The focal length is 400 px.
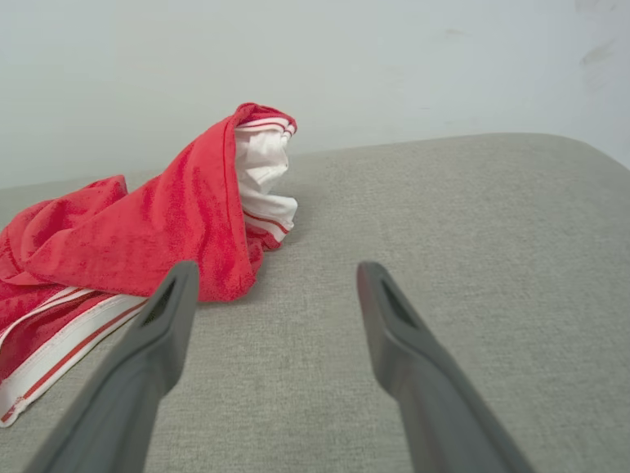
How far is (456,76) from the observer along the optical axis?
0.582 m

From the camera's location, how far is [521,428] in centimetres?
20.3

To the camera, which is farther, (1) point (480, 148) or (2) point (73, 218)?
(1) point (480, 148)

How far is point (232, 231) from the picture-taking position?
24.5cm

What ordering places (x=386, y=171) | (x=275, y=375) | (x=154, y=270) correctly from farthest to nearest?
(x=386, y=171) > (x=154, y=270) > (x=275, y=375)

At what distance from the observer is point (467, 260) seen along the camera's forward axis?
292 mm

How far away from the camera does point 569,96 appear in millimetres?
616

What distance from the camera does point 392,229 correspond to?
32.1 cm

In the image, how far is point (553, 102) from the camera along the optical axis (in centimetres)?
61.9

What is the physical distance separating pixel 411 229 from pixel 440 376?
252 millimetres

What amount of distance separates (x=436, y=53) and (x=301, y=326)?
0.466m

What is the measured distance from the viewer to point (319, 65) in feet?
1.815

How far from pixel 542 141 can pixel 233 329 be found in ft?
1.294

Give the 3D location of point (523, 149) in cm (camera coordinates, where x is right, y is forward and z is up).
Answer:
(21.1, 43.2, 8.9)

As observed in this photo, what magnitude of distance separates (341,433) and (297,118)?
0.479 m

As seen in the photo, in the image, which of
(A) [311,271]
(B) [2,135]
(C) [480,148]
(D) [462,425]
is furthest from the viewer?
(B) [2,135]

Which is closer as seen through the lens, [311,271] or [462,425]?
[462,425]

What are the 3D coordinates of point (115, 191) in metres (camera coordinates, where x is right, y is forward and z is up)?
(-0.170, 0.327, 0.039)

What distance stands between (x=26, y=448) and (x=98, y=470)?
0.198 meters

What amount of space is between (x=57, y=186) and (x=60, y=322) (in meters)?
0.261

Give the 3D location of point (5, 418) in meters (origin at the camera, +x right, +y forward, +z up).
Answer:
(-0.176, 0.203, -0.104)

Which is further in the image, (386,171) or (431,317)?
(386,171)

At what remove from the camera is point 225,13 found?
503 mm
